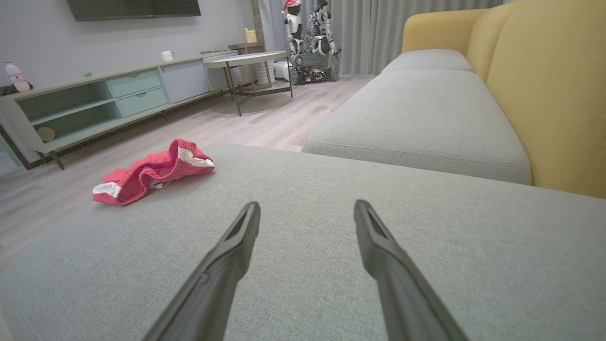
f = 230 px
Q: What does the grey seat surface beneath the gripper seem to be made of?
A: Woven fabric
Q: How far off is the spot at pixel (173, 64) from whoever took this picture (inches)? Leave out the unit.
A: 82.5
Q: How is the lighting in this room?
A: Bright, soft and even
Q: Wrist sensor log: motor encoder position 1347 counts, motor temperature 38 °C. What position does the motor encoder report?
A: The motor encoder reports a position of 1347 counts.
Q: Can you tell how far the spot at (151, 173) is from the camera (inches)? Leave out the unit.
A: 15.9
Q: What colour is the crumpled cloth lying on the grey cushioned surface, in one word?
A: Red
